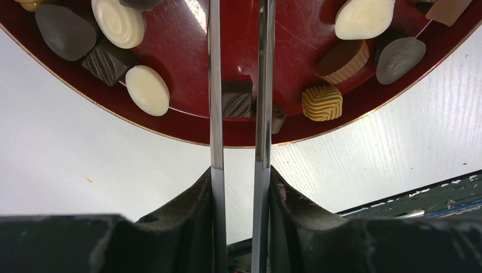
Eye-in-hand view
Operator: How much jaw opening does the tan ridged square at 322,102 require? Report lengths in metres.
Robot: Just about 0.029 m.
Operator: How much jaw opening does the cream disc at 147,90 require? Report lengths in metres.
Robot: Just about 0.038 m.
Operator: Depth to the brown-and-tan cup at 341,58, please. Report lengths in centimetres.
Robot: I'd say 16.5 cm.
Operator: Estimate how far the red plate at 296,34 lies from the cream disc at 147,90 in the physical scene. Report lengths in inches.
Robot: Around 4.4 in, point to point.
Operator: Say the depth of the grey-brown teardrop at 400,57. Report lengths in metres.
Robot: I'd say 0.163 m.
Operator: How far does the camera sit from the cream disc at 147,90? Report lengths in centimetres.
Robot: The camera is 17.5 cm from the cream disc at 147,90.
